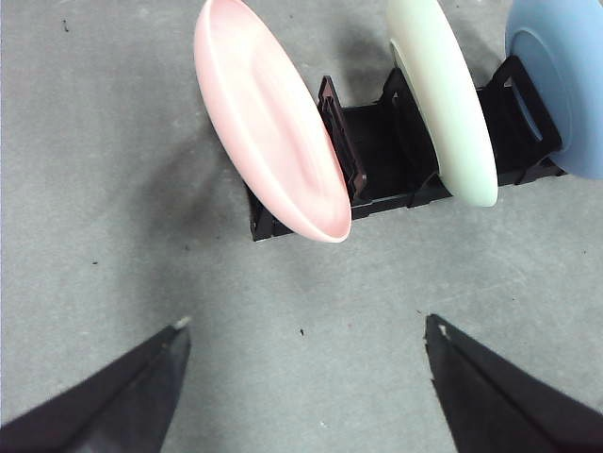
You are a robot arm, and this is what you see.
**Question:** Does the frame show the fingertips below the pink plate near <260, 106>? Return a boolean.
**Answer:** True.

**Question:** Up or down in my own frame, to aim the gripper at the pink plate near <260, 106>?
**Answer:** Up.

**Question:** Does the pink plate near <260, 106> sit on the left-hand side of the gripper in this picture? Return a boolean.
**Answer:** True

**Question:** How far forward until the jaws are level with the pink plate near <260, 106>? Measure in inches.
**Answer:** 9.0 inches.

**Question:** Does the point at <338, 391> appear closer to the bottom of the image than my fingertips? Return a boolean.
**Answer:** True.

